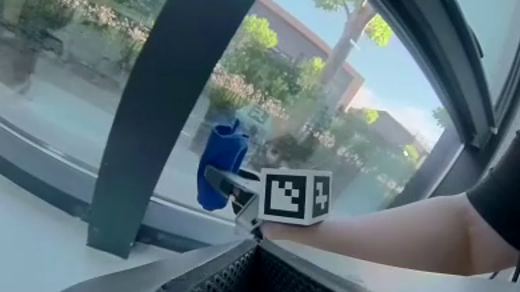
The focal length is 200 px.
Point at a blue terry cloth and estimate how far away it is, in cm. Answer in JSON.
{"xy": [226, 150], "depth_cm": 31.3}
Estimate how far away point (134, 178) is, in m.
0.239
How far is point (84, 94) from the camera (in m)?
0.295
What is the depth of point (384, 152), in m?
0.531
